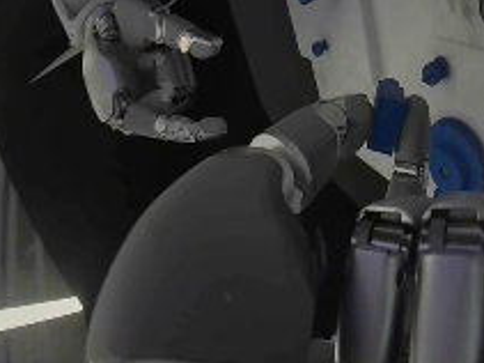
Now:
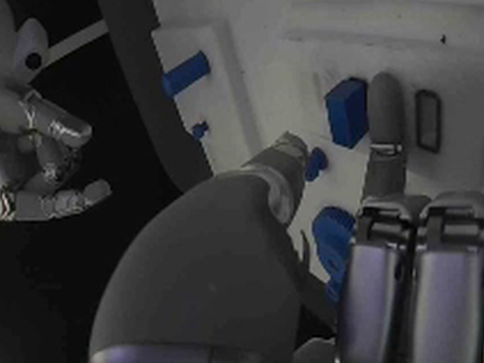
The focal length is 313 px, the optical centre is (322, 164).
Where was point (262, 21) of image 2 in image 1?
out of view
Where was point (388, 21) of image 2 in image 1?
out of view
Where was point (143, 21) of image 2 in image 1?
out of view
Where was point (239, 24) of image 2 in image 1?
out of view
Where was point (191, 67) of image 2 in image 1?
out of view
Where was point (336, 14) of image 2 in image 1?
out of view
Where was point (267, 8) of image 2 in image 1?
out of view
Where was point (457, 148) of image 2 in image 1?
out of view
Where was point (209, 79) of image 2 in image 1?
out of view
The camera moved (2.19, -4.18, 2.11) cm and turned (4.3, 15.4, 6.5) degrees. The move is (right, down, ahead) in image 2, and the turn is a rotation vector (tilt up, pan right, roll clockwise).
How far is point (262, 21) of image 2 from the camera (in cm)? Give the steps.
Same point in image 1: out of view, so can't triangulate
Depth ≈ 18.3 cm
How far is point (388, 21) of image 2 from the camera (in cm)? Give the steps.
Same point in image 1: out of view, so can't triangulate
Depth ≈ 12.4 cm
